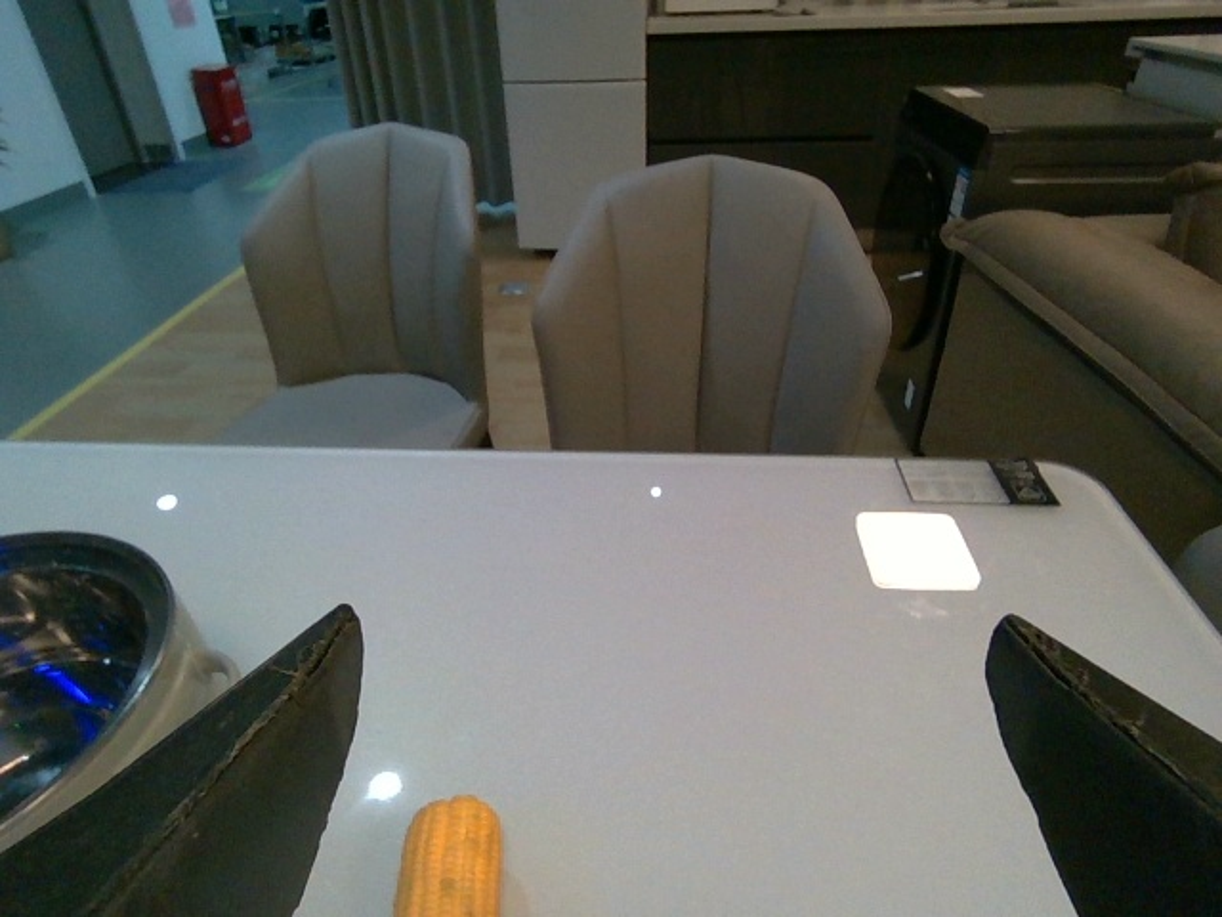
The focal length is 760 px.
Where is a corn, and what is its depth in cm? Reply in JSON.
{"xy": [451, 849], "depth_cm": 37.6}
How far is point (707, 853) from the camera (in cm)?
43.8
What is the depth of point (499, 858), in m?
0.388
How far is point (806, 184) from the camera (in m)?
0.987
